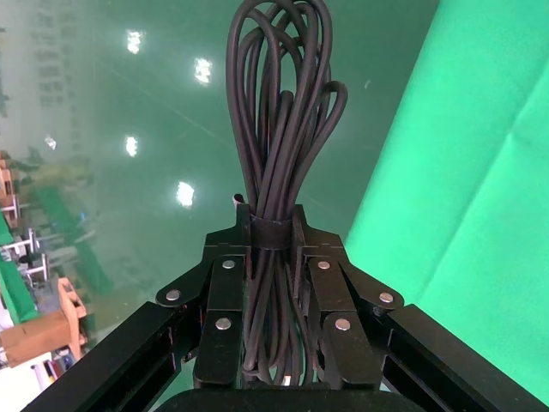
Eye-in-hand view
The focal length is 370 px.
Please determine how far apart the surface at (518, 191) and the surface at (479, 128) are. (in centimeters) roughly 6.8 centimeters
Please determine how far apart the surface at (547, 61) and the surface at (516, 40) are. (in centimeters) roughly 3.1 centimeters
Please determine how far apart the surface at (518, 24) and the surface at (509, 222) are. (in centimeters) roughly 17.5 centimeters
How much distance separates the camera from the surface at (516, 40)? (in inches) roughly 13.2 inches
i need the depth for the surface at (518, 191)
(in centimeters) roughly 35.6 centimeters
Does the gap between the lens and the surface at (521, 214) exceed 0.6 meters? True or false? false
